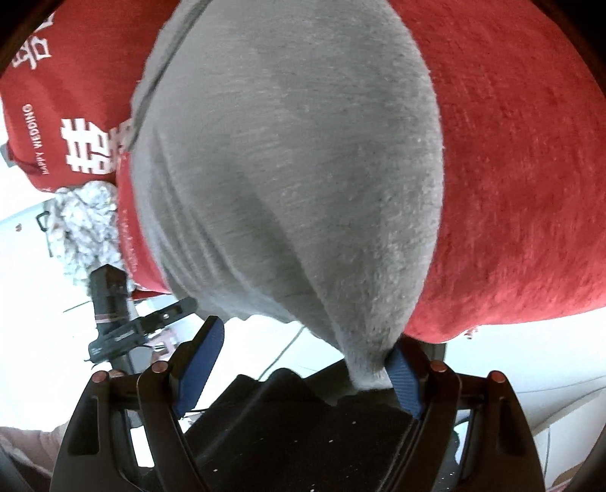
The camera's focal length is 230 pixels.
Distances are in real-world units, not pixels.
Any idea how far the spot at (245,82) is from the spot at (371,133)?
Approximately 0.070 metres
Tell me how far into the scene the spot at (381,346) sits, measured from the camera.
Approximately 0.088 metres
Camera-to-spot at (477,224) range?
Approximately 0.068 metres
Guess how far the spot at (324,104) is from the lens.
Approximately 0.072 metres
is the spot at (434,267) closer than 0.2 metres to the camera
Yes
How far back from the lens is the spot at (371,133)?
Approximately 0.066 metres
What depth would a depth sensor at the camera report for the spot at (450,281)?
Approximately 0.086 metres
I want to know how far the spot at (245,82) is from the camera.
Approximately 0.088 metres
